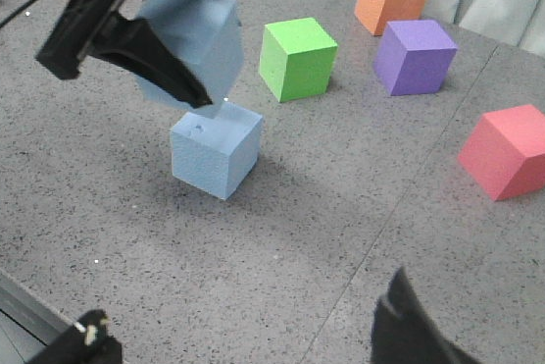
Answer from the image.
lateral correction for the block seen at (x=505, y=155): right
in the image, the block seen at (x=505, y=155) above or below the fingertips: above
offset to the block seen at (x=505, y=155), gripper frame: right by 9.6 inches, down by 1.6 inches and forward by 13.3 inches
